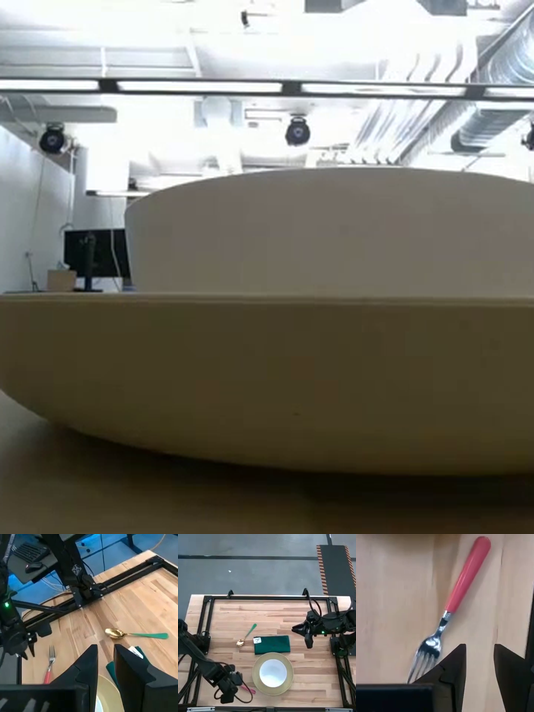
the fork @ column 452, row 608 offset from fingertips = left 1.1 in / up 0.4 in / forward 3.3 in
